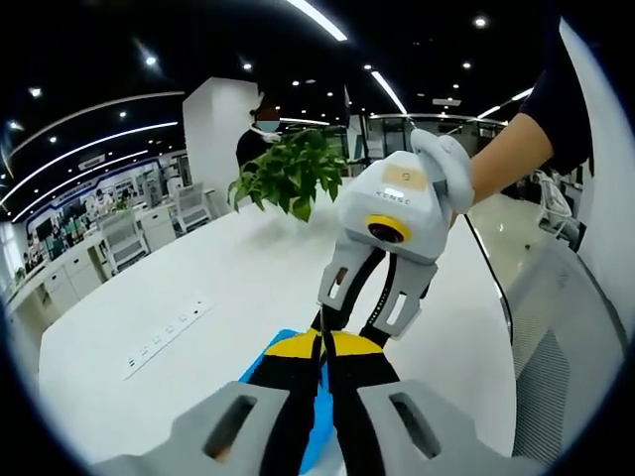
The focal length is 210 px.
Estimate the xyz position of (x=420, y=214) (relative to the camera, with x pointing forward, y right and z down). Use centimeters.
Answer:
(9.7, 5.0, -1.2)

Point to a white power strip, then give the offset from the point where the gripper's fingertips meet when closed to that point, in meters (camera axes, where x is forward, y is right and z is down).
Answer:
(164, 338), offset (0.180, -0.320, 0.142)

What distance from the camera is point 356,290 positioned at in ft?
0.543

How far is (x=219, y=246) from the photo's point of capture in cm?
69.4

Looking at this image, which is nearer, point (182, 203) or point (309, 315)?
point (309, 315)

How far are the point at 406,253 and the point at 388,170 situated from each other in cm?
6.1

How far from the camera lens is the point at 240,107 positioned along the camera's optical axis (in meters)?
2.784

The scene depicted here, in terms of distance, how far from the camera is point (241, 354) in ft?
0.920

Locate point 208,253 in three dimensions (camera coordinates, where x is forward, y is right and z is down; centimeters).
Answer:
(64.8, -39.0, 5.0)

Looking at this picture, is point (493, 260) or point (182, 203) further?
point (182, 203)

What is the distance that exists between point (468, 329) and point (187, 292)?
2.023 feet

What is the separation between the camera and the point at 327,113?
4778 mm

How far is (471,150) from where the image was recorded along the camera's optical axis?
4.233 meters

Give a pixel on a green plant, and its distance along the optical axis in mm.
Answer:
(289, 174), 556 mm

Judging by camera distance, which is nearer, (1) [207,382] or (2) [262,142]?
(1) [207,382]

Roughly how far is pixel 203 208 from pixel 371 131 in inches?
190.50

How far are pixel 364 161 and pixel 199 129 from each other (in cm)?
267.9

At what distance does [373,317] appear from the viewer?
0.484ft

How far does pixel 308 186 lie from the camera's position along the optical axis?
60.8cm
